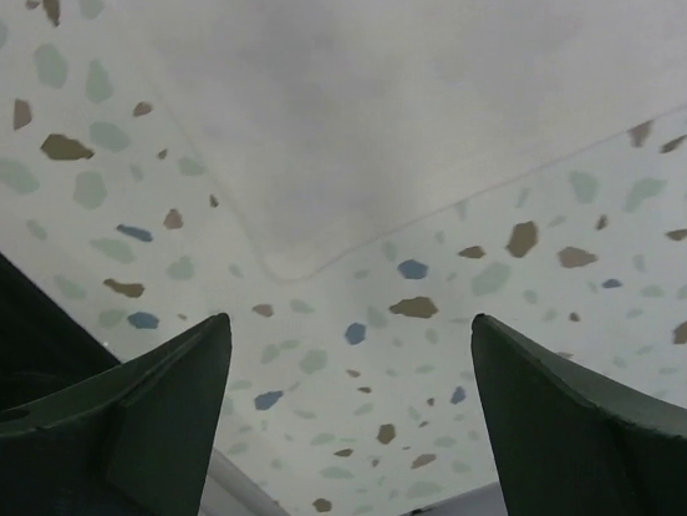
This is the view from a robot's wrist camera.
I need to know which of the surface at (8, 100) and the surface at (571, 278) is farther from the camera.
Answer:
The surface at (571, 278)
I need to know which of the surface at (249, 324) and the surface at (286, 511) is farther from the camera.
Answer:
The surface at (286, 511)
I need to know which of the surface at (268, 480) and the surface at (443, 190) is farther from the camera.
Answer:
The surface at (268, 480)
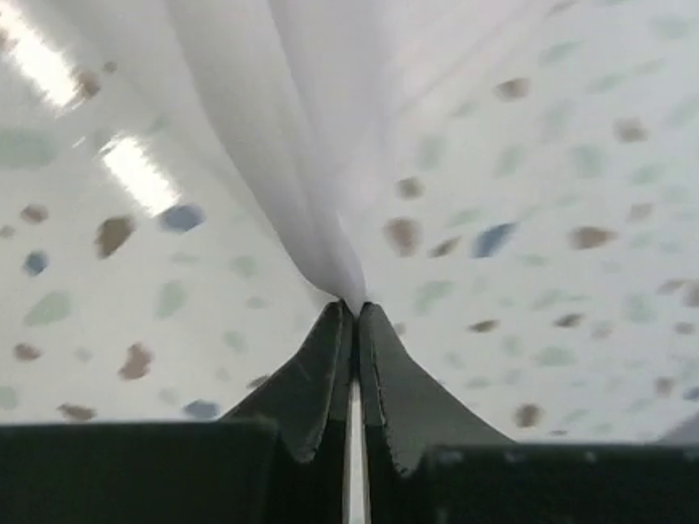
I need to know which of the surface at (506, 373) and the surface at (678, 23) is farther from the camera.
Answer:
The surface at (506, 373)
